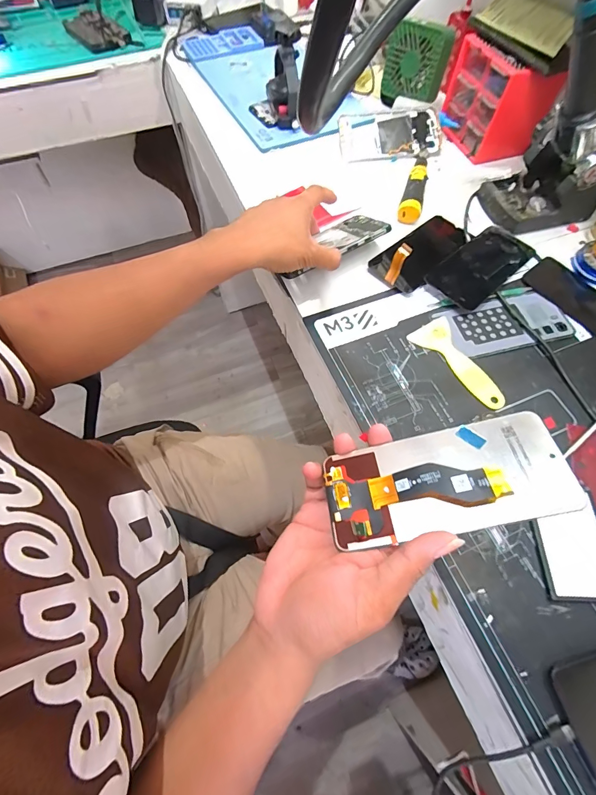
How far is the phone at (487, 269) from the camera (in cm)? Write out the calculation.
Opposite edges: (444, 296), (515, 237)
True span across the line of sight ≈ 12.0 cm
Span in the image = √((515 − 444)² + (296 − 237)²) = 92 px
Focal length ≈ 360 px
Depth = focal length × true span ÷ span in the image = 360 × 12.0 ÷ 92 = 47.0 cm
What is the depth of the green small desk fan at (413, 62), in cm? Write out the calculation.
Opposite edges: (420, 20), (420, 101)
True span across the line of sight ≈ 13.5 cm
Span in the image = 101 − 20 = 81 px
Depth = focal length × true span ÷ span in the image = 360 × 13.5 ÷ 81 = 60.0 cm
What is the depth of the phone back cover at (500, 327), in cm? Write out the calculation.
Opposite edges: (452, 339), (572, 324)
True span across the line of sight ≈ 14.6 cm
Span in the image = √((572 − 452)² + (339 − 324)²) = 121 px
Depth = focal length × true span ÷ span in the image = 360 × 14.6 ÷ 121 = 43.4 cm
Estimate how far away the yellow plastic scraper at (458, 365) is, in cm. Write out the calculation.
Opposite edges: (417, 330), (505, 405)
True span across the line of sight ≈ 13.2 cm
Span in the image = √((505 − 417)² + (405 − 330)²) = 116 px
Depth = focal length × true span ÷ span in the image = 360 × 13.2 ÷ 116 = 41.0 cm
